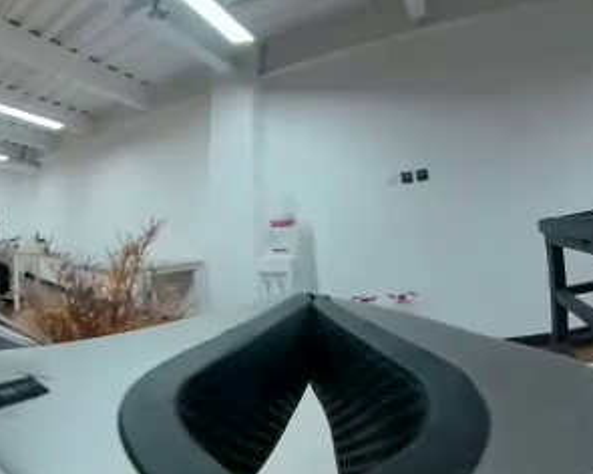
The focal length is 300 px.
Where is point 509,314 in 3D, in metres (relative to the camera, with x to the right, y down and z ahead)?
(1.495, 0.643, 1.979)

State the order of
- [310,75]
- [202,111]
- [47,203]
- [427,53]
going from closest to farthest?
[427,53] → [310,75] → [202,111] → [47,203]

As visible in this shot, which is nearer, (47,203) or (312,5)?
(312,5)

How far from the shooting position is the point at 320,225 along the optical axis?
2.602 metres

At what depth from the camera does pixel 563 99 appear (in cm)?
160.4

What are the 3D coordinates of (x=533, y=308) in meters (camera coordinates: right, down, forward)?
(1.645, 0.612, 1.889)

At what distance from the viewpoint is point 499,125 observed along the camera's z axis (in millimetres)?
1875

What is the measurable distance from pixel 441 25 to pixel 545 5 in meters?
0.946

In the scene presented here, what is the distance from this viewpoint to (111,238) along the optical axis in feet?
12.669

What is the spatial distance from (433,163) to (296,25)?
191.4 cm

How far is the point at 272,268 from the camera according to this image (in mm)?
2425

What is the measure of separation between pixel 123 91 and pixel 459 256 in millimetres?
4037

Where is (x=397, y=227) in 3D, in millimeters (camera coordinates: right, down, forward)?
(775, -49, 2321)

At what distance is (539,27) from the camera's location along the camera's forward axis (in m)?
1.586

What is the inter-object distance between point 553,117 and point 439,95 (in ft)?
2.976

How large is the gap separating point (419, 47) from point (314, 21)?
43.33 inches

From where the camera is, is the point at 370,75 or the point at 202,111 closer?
the point at 370,75

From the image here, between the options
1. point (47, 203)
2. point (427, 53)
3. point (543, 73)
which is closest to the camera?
point (543, 73)

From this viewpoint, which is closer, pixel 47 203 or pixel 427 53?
pixel 427 53

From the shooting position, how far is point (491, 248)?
200.1 cm

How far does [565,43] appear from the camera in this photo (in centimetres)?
151.0

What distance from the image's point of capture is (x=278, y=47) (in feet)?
8.752

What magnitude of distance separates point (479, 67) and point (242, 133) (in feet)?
7.268
